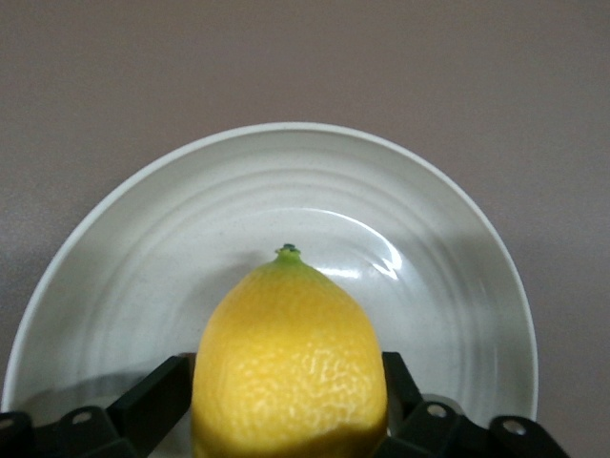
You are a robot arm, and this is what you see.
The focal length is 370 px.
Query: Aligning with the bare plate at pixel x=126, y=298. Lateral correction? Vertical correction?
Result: left: 5.5 cm and up: 4.1 cm
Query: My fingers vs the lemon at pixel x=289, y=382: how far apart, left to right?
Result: right: 0.6 cm
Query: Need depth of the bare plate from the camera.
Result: 13.3 cm
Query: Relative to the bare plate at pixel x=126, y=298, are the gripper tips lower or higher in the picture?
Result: lower
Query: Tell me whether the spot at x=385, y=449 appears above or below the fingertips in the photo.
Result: below
